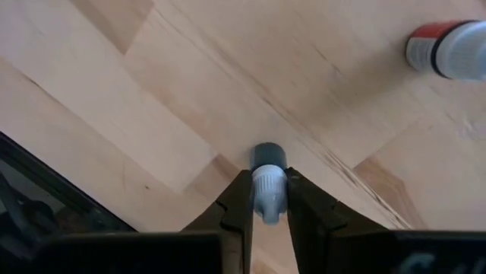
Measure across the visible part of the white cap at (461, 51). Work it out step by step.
Physical size ≈ 1.7 cm
Endpoints: (461, 26), (461, 78)
Size in the image = 78 − 26 = 52 px
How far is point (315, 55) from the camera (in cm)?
11.0
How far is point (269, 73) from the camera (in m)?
0.117
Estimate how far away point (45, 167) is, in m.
0.166
